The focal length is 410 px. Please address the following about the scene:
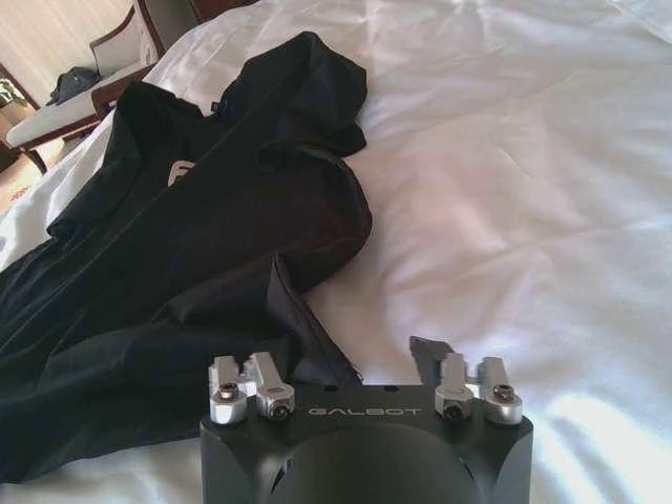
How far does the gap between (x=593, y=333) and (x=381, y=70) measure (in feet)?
1.495

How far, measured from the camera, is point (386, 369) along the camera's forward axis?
23.9 cm

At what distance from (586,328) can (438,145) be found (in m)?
0.213

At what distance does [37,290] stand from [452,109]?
481 millimetres

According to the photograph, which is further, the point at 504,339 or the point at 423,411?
the point at 504,339

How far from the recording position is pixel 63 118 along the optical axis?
3176 millimetres

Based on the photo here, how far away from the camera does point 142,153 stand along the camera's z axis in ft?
1.964

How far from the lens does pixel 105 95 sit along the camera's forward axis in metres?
1.703

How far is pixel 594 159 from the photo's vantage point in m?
0.274

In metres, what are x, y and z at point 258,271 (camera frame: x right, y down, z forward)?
(-0.051, 0.012, 0.294)

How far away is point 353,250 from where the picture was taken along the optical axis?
1.012ft

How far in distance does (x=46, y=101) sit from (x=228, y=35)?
371.6cm

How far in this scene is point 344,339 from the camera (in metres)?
0.267

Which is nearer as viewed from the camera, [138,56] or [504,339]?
[504,339]

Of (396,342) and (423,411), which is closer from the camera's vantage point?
(423,411)

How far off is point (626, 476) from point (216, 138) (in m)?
0.571

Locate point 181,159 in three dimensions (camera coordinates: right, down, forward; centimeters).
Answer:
(-21.5, -13.8, 58.8)

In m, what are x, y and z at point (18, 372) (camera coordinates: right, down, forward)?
(-0.262, 0.099, 0.342)

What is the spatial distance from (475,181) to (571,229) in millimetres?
84

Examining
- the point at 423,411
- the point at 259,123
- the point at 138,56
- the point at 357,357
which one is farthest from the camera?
the point at 138,56

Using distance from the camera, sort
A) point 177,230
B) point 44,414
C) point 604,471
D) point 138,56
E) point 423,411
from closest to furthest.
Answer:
point 423,411 < point 604,471 < point 44,414 < point 177,230 < point 138,56

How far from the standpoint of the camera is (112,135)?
1.956 feet

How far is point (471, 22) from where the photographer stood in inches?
21.24
